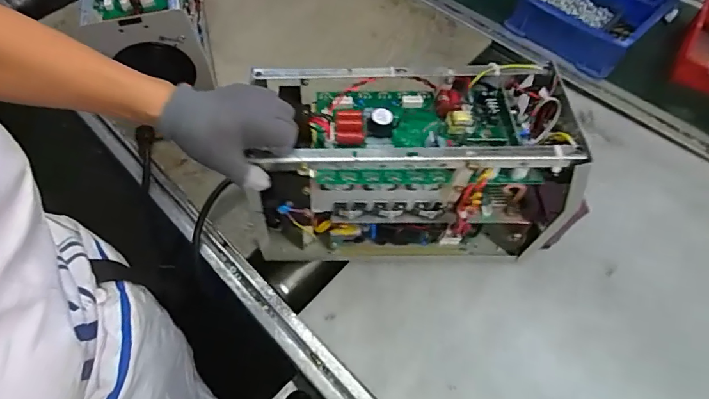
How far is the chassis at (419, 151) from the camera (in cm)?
54.5
